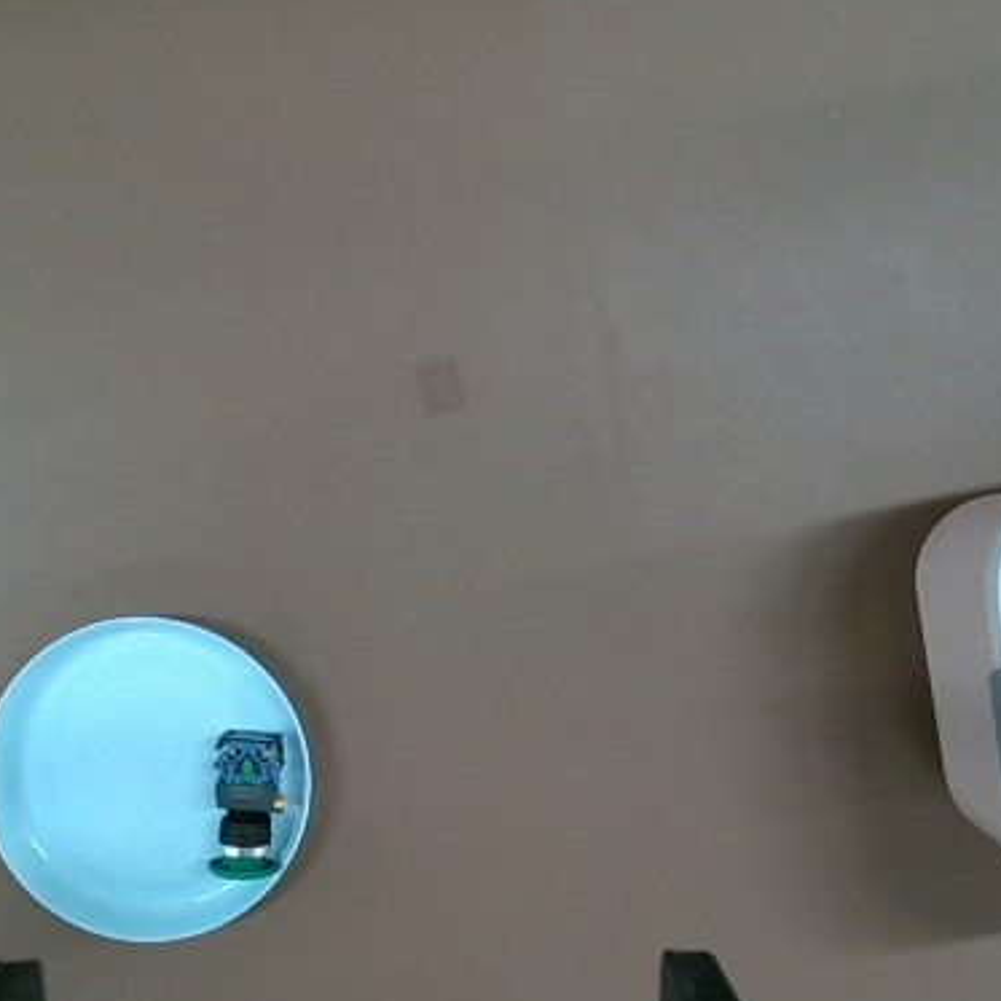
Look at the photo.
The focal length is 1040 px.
Input: I need the plate seen at (84, 782) at the switch. Do I move it left or right in the picture?
Output: right
Input: Is the gripper opening of 11 centimeters too narrow to fit around the plate seen at (84, 782)?
Output: yes
